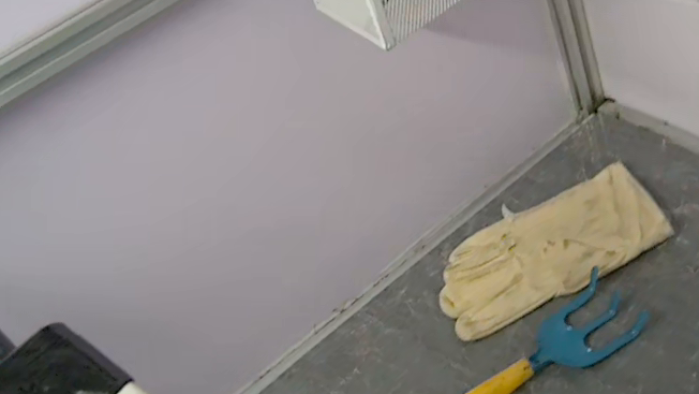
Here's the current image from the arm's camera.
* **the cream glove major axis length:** 24.5 centimetres
